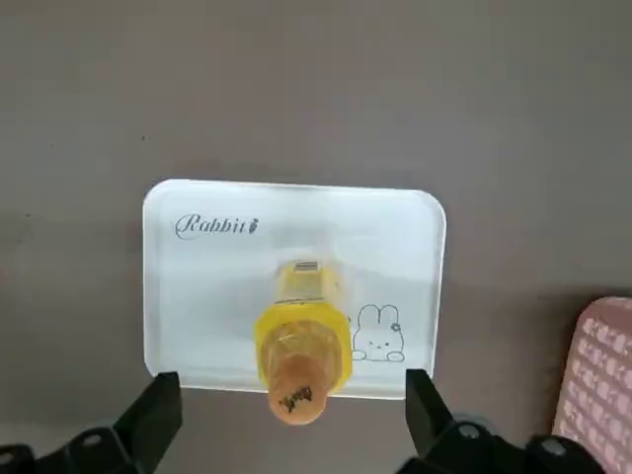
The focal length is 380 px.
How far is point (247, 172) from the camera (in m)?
0.39
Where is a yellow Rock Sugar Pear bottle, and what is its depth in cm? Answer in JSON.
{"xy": [298, 341], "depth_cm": 21.3}
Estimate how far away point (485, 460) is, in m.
0.09
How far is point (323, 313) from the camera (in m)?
0.23
